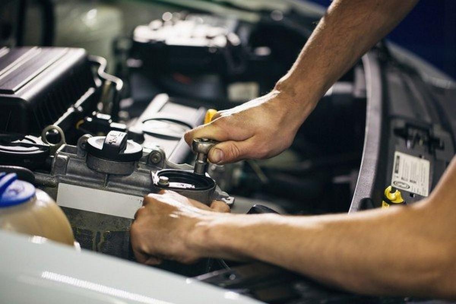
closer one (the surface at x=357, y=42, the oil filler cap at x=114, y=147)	the oil filler cap at x=114, y=147
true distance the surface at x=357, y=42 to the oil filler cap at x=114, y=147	1.9 ft
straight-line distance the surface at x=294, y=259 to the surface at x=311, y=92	1.8 ft
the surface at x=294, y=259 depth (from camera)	4.3 ft
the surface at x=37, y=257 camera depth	4.1 ft
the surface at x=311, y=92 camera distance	5.9 ft
